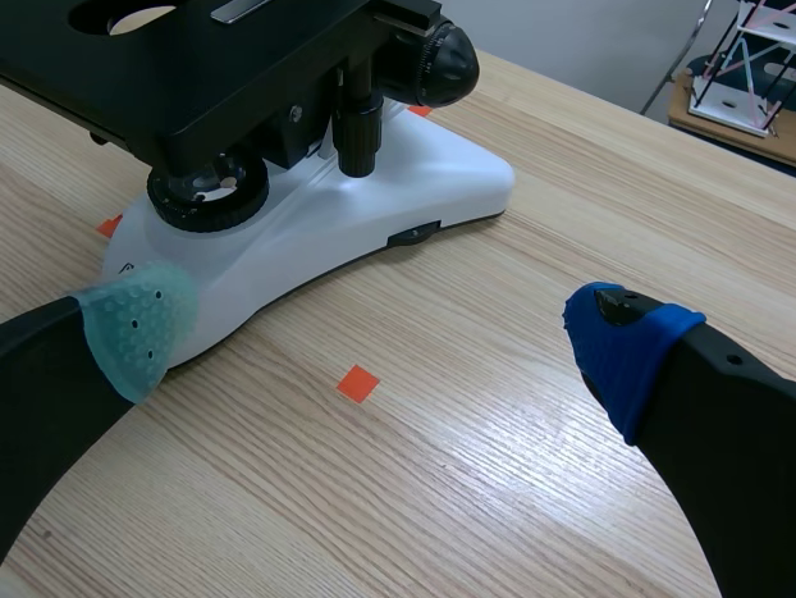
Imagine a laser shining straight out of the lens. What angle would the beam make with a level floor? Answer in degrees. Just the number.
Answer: 56
